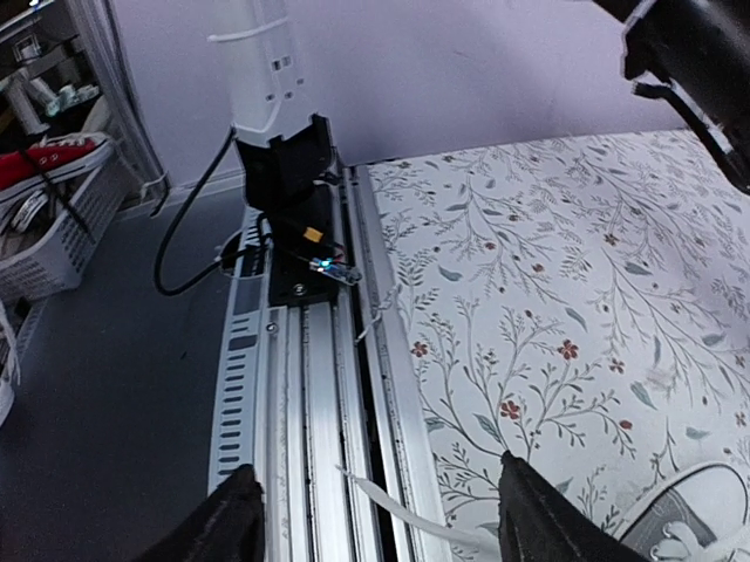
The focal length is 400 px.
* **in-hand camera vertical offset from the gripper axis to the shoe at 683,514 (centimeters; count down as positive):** 11
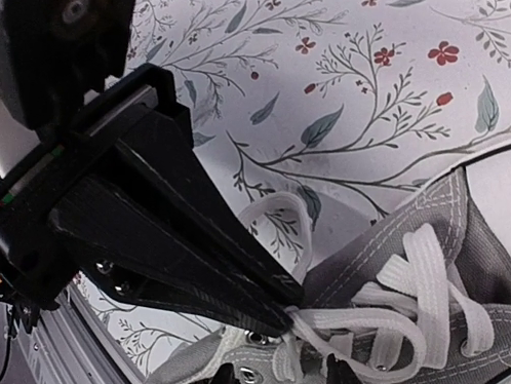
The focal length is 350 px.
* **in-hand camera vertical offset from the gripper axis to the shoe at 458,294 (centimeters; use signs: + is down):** -2
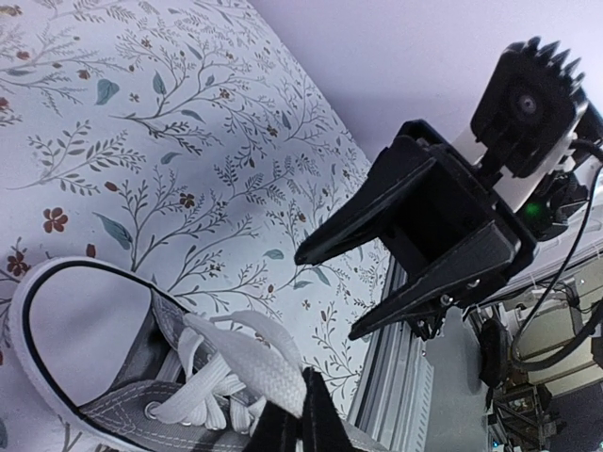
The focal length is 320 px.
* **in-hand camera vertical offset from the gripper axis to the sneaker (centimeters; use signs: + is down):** 2
